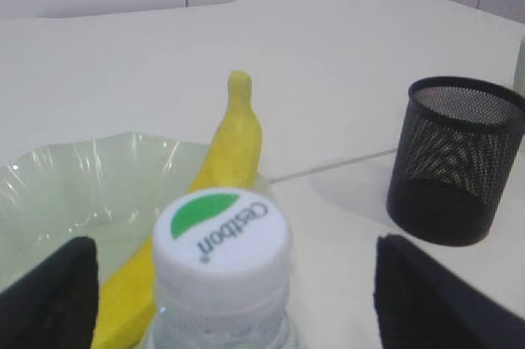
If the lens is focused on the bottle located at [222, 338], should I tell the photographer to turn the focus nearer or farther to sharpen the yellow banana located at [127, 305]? Farther
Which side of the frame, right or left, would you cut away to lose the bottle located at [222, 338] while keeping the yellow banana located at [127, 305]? Right
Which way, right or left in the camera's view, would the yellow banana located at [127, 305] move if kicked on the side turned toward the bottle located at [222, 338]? Left
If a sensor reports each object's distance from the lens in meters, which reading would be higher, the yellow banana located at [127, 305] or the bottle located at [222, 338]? The yellow banana
